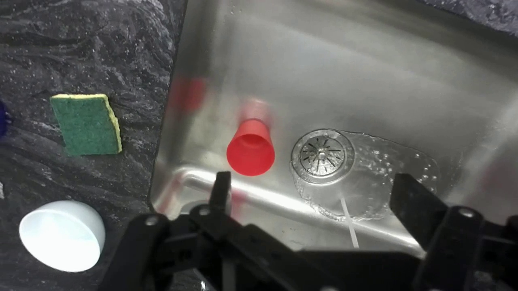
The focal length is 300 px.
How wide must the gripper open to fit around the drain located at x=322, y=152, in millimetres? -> 115 millimetres
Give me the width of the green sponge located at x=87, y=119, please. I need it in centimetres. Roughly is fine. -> 7 centimetres
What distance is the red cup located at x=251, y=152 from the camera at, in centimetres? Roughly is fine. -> 47 centimetres
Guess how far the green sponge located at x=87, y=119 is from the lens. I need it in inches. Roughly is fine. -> 15 inches
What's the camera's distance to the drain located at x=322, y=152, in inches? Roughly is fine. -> 22 inches
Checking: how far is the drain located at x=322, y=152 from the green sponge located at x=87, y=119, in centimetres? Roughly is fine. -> 39 centimetres
